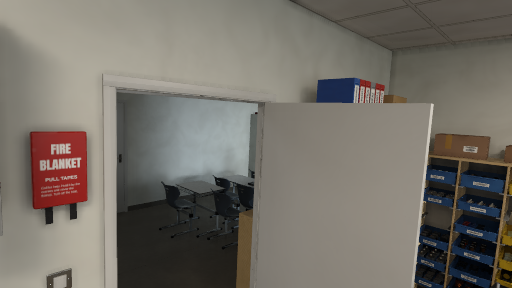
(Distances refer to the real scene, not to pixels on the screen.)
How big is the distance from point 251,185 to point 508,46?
11.959 ft

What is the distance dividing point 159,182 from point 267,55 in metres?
4.533

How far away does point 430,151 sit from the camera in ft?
9.928

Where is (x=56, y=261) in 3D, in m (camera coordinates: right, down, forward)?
(-0.809, 0.477, 1.162)

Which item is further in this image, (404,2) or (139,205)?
(139,205)

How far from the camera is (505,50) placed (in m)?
2.623

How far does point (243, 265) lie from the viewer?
2475mm

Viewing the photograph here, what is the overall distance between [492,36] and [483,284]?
7.210ft

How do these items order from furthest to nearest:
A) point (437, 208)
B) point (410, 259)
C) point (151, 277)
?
point (151, 277)
point (437, 208)
point (410, 259)

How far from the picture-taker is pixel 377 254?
1416 mm

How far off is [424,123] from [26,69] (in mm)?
1584

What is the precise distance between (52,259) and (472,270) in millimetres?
3387

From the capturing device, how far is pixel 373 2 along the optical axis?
6.422 feet

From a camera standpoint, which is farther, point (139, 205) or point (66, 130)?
point (139, 205)

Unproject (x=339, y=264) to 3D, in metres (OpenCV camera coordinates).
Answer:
(0.457, 0.659, 1.567)

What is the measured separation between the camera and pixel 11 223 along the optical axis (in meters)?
1.048

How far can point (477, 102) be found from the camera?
2783mm

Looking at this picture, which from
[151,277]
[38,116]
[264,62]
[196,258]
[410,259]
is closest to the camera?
[38,116]

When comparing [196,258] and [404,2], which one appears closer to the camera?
[404,2]

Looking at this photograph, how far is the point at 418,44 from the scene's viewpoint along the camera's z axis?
9.764ft

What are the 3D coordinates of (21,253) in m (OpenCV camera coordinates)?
(-0.883, 0.412, 1.078)

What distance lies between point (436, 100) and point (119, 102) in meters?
4.746

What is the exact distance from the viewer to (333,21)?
238.2 centimetres
